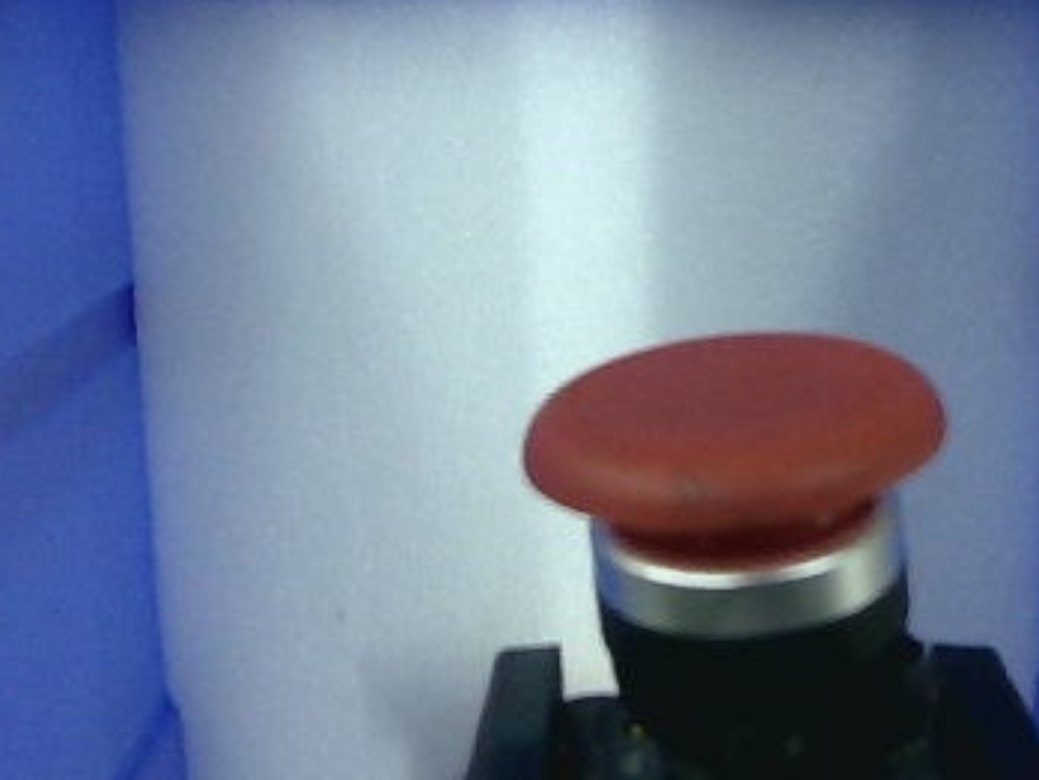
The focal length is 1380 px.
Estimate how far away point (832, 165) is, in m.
0.267
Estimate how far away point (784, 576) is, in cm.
13.3
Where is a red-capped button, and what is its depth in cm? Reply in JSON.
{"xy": [733, 430], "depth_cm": 13.9}
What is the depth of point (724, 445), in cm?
13.7
